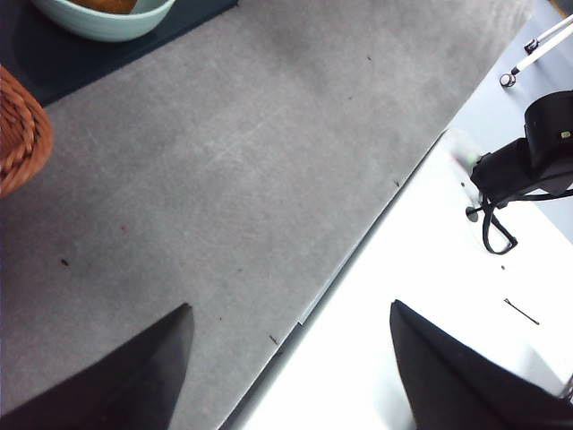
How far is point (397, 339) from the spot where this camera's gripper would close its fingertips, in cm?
3.0

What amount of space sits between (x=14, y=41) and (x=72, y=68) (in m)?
0.042

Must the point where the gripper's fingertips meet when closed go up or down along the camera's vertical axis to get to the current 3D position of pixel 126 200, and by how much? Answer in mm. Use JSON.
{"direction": "up", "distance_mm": 41}

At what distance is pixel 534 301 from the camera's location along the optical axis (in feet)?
1.575

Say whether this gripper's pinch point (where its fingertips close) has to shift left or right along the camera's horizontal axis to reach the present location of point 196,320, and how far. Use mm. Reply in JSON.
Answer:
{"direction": "left", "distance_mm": 72}

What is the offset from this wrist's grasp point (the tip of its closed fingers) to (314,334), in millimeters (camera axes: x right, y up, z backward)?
(17, -69, -214)

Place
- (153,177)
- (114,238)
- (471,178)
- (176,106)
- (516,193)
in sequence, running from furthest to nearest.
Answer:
(471,178) → (516,193) → (176,106) → (153,177) → (114,238)

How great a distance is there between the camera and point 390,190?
433 millimetres

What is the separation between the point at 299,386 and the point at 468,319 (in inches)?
8.16

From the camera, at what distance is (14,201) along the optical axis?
0.267m

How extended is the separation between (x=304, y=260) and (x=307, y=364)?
8.5 cm

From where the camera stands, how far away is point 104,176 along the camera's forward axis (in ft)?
0.981

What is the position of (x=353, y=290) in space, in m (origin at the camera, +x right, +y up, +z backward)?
(0.054, -0.068, -0.369)

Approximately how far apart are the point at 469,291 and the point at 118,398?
1.387 feet

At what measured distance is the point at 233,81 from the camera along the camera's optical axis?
1.255ft

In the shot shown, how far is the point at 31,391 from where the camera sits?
24.0 cm

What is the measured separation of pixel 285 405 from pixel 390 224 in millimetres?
202

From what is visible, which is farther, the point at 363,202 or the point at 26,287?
the point at 363,202

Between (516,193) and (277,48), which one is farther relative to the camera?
(516,193)

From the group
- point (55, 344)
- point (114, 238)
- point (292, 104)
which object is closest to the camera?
point (55, 344)

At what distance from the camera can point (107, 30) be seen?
0.950 feet

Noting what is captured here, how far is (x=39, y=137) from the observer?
0.230m

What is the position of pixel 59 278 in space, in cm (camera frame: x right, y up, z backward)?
(-15.2, -4.1, -26.5)

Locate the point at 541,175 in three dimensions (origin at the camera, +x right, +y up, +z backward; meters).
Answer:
(0.251, 0.041, -0.414)

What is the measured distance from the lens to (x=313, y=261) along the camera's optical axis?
359 mm

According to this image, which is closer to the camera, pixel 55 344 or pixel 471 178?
pixel 55 344

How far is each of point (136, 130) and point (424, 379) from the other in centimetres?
29.4
